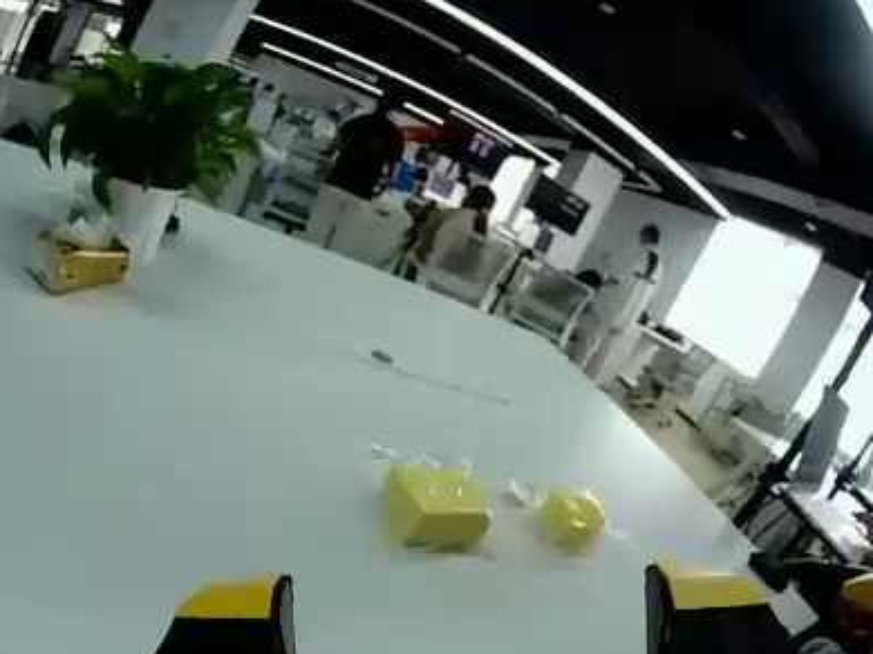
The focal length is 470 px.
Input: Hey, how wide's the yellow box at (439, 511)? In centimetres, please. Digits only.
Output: 9.7
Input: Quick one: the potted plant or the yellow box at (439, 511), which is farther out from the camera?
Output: potted plant
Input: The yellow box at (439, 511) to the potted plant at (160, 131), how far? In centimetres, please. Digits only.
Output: 59.4
